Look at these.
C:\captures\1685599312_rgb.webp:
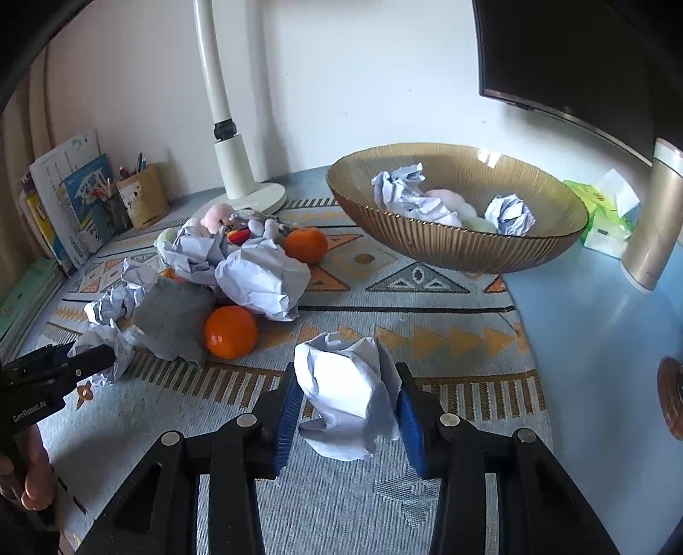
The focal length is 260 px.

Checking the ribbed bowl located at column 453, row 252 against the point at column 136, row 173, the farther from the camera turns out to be the point at column 136, row 173.
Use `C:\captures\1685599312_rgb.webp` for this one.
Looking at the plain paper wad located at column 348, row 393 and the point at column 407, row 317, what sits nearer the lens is the plain paper wad located at column 348, row 393.
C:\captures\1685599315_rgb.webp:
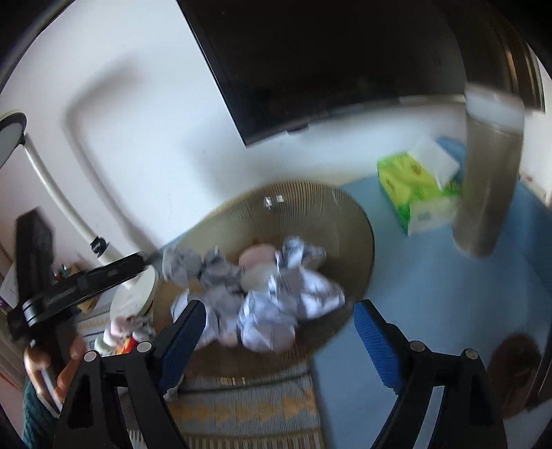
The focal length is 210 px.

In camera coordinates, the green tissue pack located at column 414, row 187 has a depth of 8.7 inches.
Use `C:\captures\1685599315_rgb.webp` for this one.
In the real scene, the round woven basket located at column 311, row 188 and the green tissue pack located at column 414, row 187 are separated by 5.4 inches, point to point.
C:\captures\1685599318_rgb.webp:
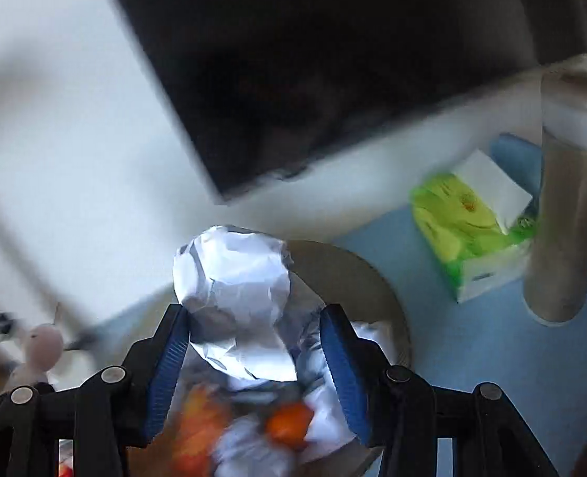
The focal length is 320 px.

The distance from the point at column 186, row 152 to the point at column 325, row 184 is 6.0 inches.
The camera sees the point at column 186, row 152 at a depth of 11.8 inches.
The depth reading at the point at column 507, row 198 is 9.2 inches.
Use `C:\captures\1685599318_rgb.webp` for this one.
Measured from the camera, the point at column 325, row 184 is 13.9 inches away.
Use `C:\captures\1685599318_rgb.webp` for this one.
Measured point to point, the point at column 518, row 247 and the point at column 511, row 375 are 4.4 inches apart.
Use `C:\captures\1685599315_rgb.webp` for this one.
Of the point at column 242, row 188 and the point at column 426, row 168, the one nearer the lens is the point at column 426, row 168.
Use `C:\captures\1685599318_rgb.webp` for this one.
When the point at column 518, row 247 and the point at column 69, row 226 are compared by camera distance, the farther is the point at column 69, row 226.
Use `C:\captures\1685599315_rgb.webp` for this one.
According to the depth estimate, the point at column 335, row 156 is 13.0 inches from the camera.
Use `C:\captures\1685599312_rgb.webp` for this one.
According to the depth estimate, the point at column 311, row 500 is 4.1 inches from the camera.
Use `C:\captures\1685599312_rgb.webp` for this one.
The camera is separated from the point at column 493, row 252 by 5.5 inches.
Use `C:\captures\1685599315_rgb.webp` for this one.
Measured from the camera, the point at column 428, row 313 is 6.7 inches away.
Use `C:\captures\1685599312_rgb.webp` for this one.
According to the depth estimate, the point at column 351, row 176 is 10.3 inches from the camera.
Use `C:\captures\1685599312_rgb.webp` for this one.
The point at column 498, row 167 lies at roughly 10.5 inches from the camera.
